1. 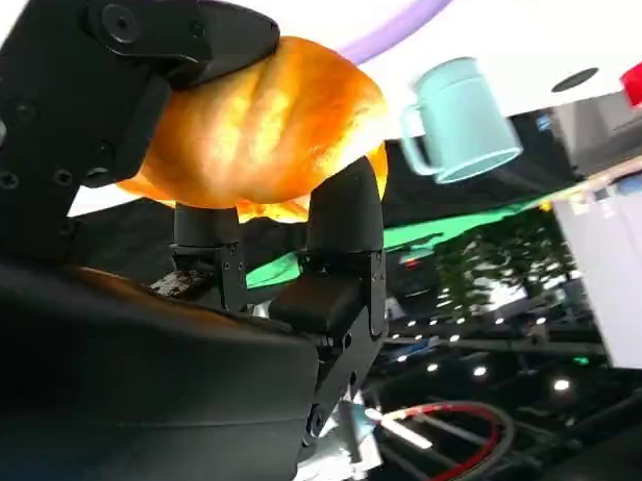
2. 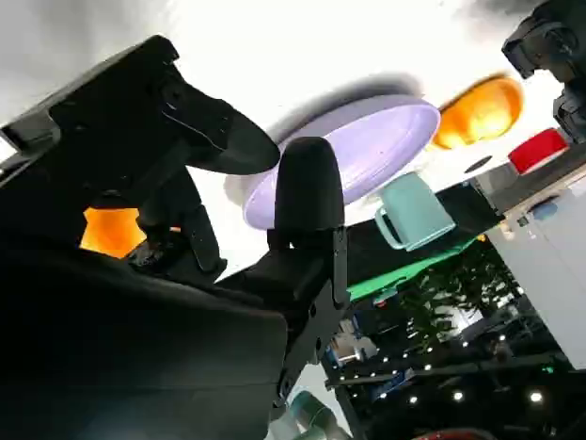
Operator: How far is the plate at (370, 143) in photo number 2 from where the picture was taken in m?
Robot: Around 0.36 meters.
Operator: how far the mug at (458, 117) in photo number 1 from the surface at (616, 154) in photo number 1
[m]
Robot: Around 2.02 meters.
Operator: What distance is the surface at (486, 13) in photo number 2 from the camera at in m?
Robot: Around 0.25 meters.
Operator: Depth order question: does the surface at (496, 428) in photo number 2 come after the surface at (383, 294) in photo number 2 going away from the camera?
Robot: Yes.
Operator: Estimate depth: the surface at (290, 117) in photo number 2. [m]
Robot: Around 0.26 meters.
